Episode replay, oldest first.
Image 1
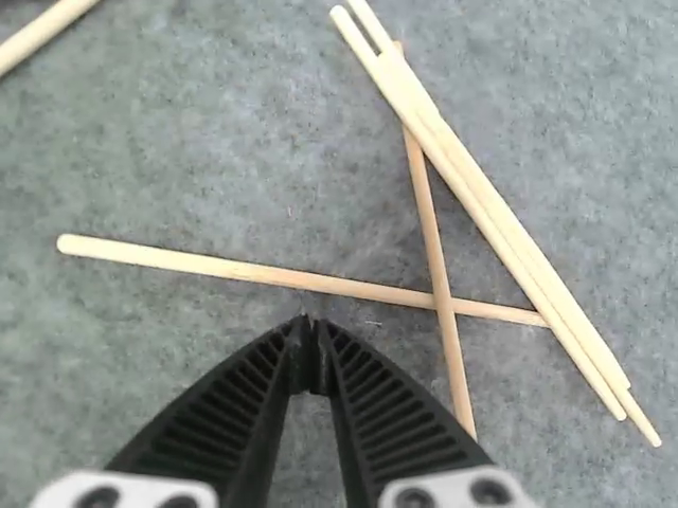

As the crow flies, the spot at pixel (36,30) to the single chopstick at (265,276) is 99mm.
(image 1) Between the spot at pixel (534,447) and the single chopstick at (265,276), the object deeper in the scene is the spot at pixel (534,447).
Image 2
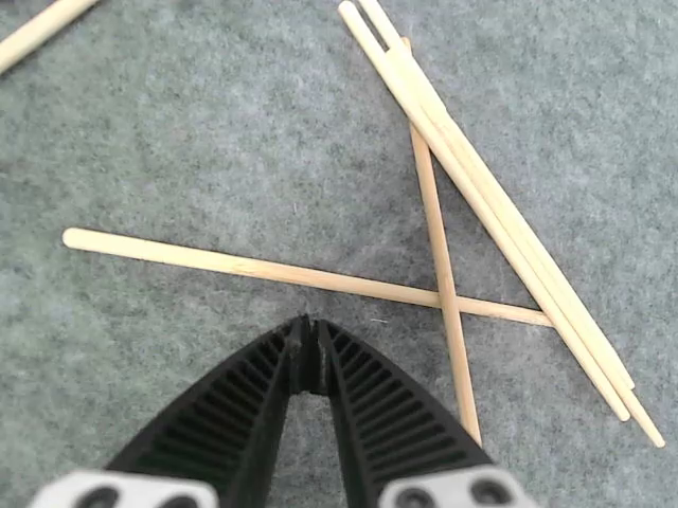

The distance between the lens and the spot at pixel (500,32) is 212mm.
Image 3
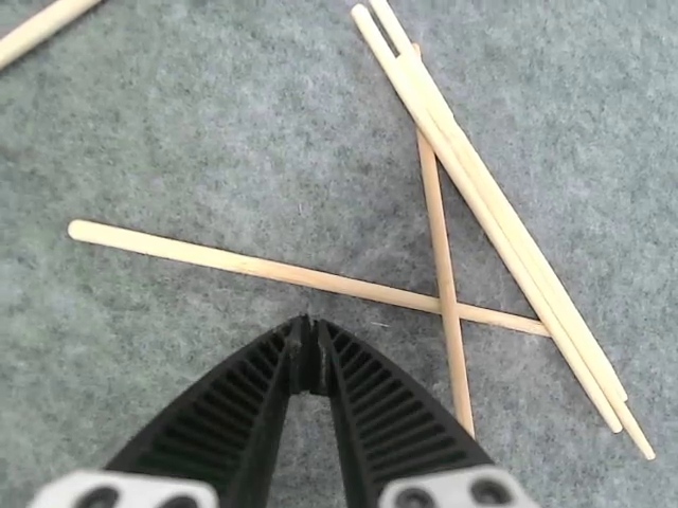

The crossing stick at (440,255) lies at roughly 176mm from the camera.
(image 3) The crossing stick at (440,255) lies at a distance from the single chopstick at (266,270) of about 65mm.
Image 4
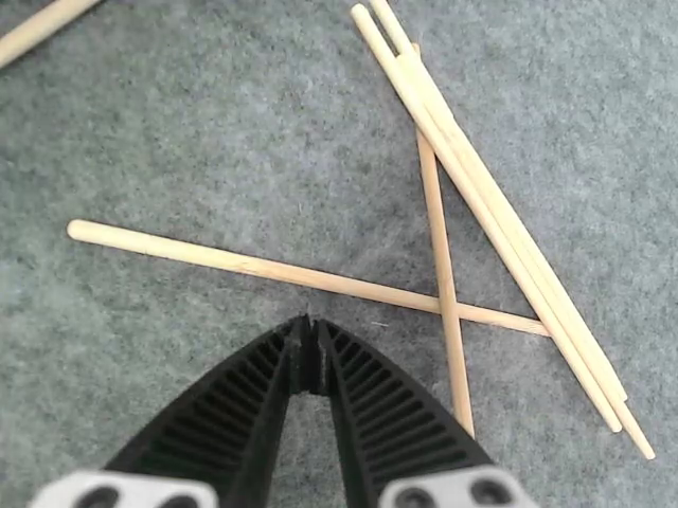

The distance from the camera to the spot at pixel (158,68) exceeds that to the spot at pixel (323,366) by 29mm.
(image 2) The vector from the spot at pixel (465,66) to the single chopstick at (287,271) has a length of 118mm.
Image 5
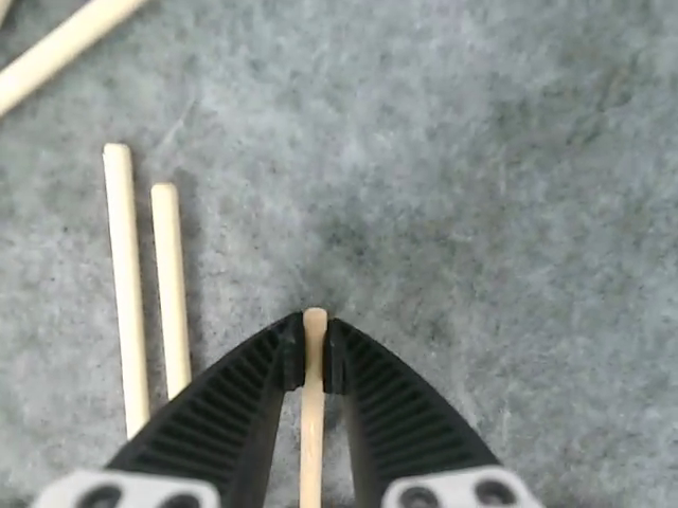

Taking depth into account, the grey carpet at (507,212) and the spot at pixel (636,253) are 38mm apart.
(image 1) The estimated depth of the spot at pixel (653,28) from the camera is 266mm.
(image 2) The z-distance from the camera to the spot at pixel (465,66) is 200mm.
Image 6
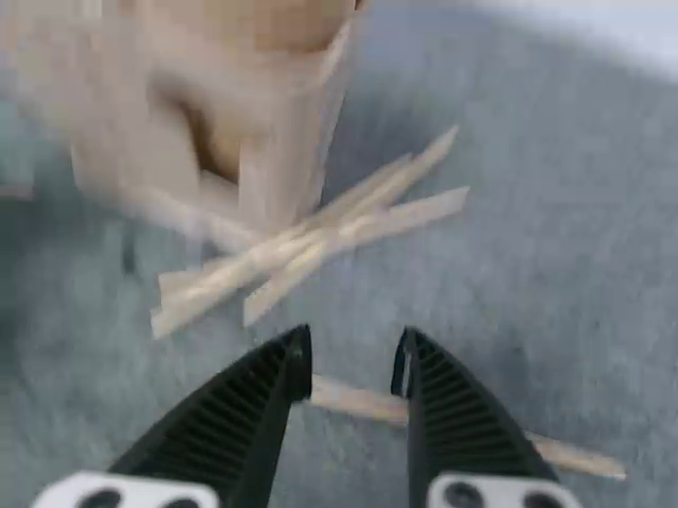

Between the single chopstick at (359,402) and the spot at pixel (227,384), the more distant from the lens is the single chopstick at (359,402).
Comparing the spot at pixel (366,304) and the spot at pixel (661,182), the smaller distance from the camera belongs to the spot at pixel (366,304).
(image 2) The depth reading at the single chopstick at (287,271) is 153mm.
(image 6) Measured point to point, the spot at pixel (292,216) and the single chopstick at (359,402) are 108mm apart.
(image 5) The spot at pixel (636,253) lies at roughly 128mm from the camera.
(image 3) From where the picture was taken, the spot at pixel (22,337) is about 124mm away.
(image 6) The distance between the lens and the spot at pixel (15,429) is 223mm.
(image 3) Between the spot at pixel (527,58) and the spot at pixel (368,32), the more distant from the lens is the spot at pixel (527,58).
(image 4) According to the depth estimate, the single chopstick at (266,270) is 151mm from the camera.
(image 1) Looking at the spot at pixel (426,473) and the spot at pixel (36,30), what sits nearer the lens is the spot at pixel (426,473).
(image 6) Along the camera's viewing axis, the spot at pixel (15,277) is 245mm out.
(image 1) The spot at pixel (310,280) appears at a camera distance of 158mm.
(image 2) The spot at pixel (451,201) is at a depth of 185mm.
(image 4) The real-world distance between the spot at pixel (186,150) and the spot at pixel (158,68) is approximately 28mm.
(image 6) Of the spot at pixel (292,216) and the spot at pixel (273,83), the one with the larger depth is the spot at pixel (292,216).
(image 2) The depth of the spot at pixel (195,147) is 152mm.
